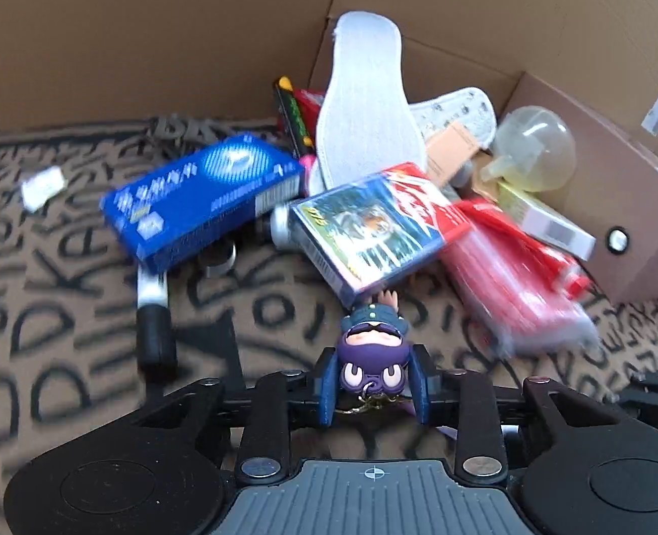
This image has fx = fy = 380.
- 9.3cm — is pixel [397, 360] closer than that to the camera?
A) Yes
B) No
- B)
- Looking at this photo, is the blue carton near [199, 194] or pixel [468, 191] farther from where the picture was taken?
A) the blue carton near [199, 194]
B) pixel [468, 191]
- B)
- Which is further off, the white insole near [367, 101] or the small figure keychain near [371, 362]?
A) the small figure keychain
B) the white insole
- B)
